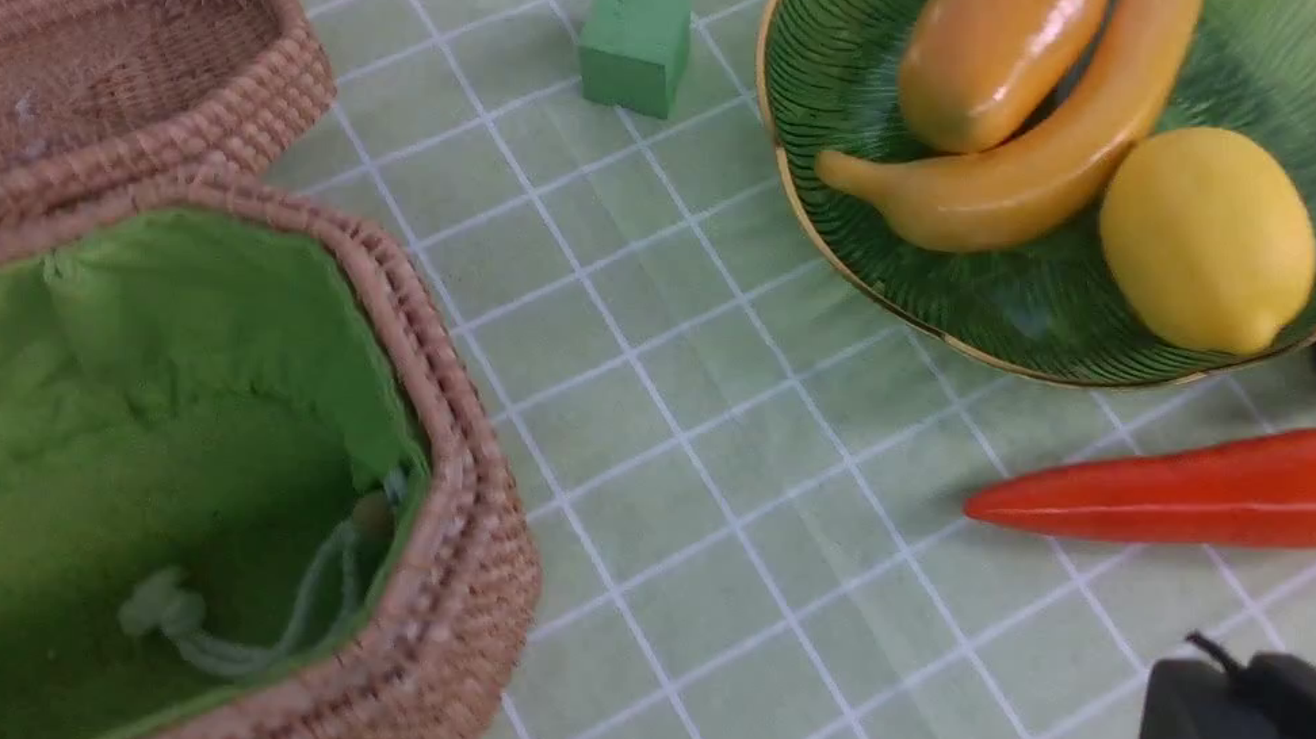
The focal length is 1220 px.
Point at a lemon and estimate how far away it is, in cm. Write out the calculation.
Location: (1204, 217)
Endpoints: (1149, 140), (1270, 345)
Apparent size = sqrt((1270 - 1149)^2 + (345 - 140)^2) = 238 px
Actual size: about 8.0 cm
Distance = focal length * actual size / apparent size = 1220 * 8.0 / 238 = 41.0 cm
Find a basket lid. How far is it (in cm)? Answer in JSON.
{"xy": [108, 61], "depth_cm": 44.4}
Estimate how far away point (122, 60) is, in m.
0.443
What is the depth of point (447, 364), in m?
0.312
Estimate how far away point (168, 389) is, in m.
0.386
